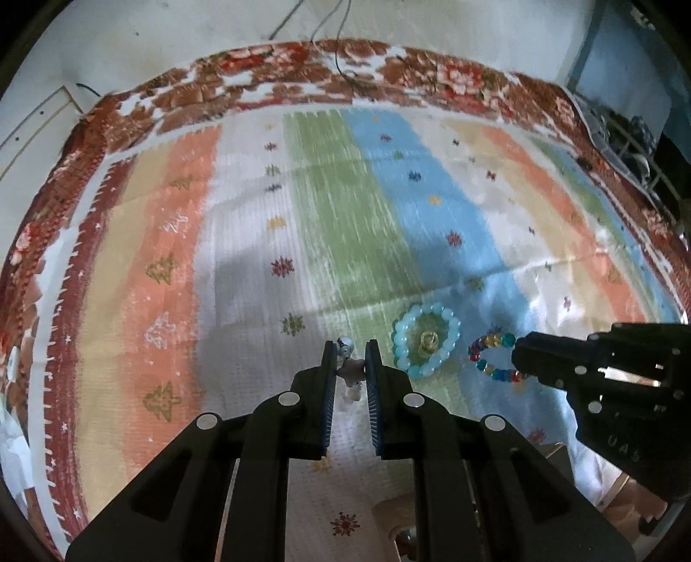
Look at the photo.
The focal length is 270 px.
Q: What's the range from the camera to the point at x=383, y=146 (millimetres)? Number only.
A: 378
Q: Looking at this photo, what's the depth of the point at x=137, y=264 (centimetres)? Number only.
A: 23.3
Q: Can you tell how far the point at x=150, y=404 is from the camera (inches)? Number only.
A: 6.6
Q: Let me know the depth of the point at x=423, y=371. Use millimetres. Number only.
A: 213
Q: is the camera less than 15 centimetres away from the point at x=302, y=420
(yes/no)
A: Yes
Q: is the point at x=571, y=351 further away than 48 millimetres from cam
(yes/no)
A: Yes
